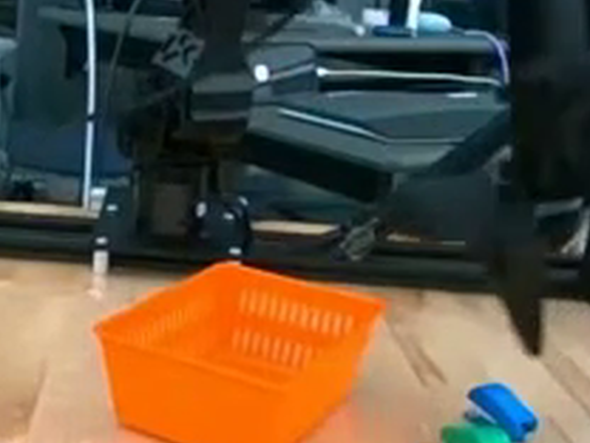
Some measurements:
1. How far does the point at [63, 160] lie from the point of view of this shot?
Around 242 centimetres
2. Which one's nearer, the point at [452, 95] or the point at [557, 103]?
The point at [557, 103]
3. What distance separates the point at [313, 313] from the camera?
Around 58 centimetres
